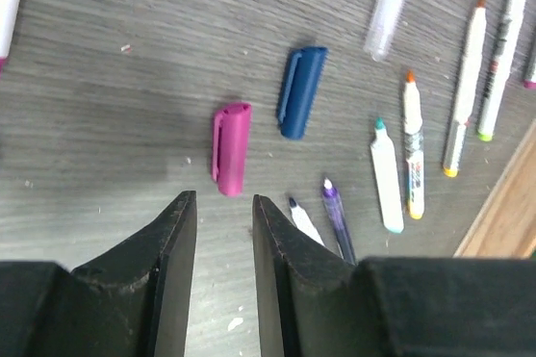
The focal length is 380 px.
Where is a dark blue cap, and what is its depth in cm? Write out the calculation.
Position in the image: (306, 62)
Endpoints: (285, 137), (310, 47)
Size in the image = √((310 − 285)² + (137 − 47)²) = 93 px
Actual size ≈ 4.1 cm
Distance = focal length × actual size / size in the image = 380 × 4.1 / 93 = 16.8 cm
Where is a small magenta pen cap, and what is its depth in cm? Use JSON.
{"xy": [233, 119], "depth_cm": 14.9}
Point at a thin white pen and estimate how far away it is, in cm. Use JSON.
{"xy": [474, 40], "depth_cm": 22.0}
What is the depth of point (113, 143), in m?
0.137
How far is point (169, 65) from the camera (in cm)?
13.5
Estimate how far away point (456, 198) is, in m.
0.334
